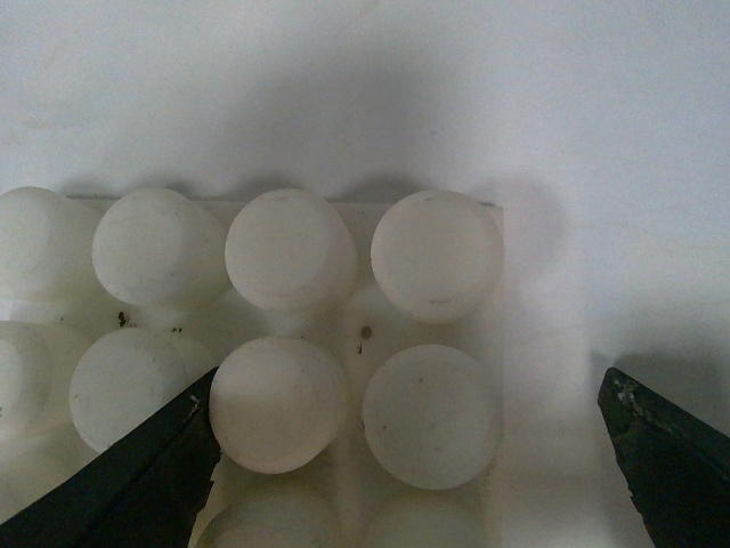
Q: depth from camera for pixel x=698, y=362
Use centimeters. Round it. Spell it out.
A: ten centimetres
Q: How much distance separates the camera from pixel x=570, y=412 in centimeters? Round it. Spell it out.
A: ten centimetres
Q: Find the distance between pixel x=138, y=289 and the camera. Use centimeters. Round it. Spell it out.
A: ten centimetres
Q: If I'm looking through this camera, how far away is pixel x=207, y=259 in centimeters? Round it. Spell it out.
A: ten centimetres
Q: Could you tell me how far apart pixel x=570, y=412 and pixel x=245, y=314 really are in centimeters? Round it. Spell it out.
A: eight centimetres
